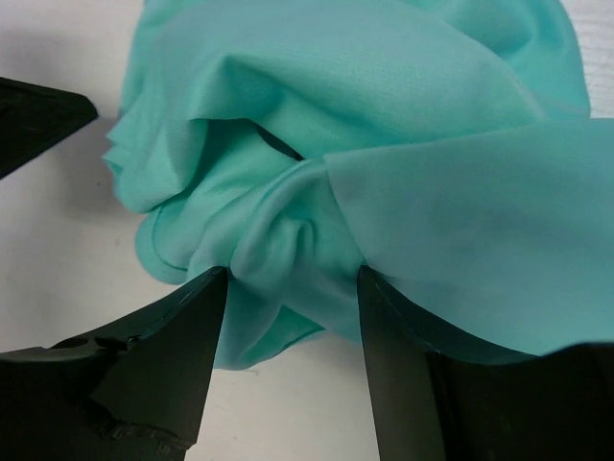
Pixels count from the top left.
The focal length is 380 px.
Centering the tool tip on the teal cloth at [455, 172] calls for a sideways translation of 5 cm to the right.
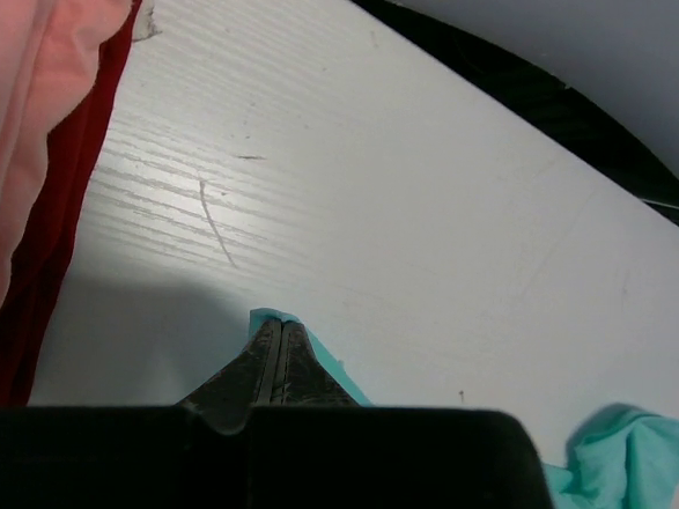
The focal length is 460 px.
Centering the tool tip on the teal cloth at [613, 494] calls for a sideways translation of 26 cm to the right.
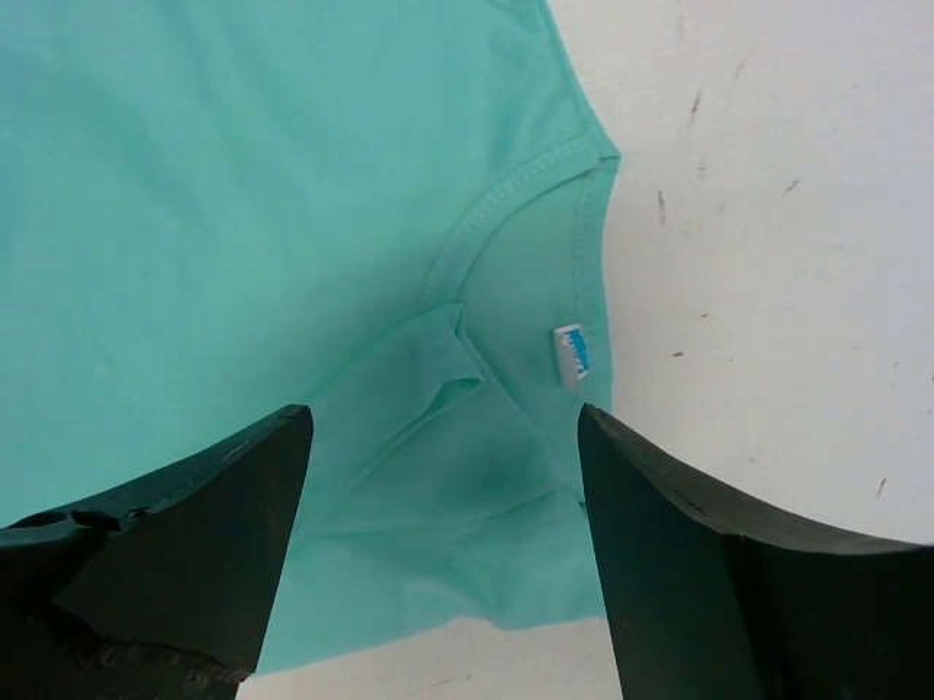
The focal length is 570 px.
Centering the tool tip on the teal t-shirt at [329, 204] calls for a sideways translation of 5 cm to the left.
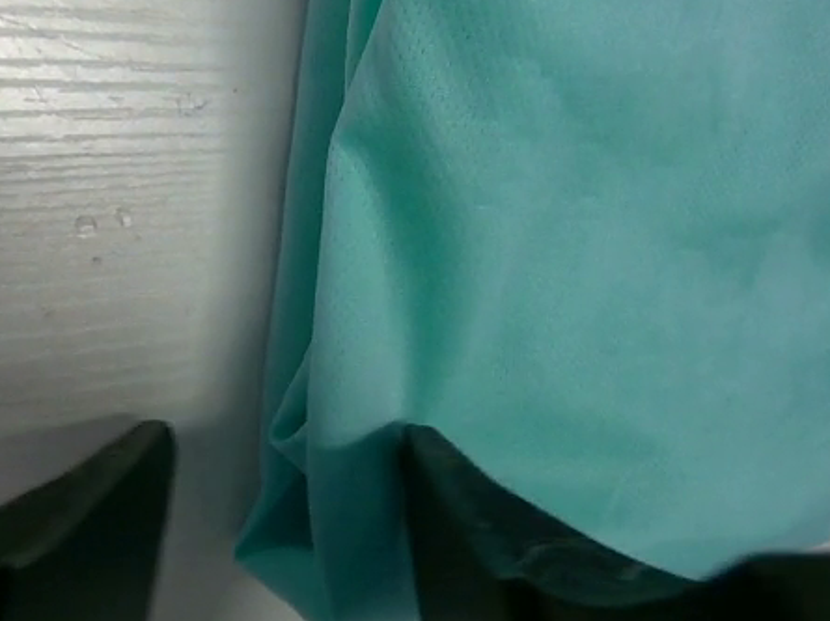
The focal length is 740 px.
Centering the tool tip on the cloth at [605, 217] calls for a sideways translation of 7 cm to the right.
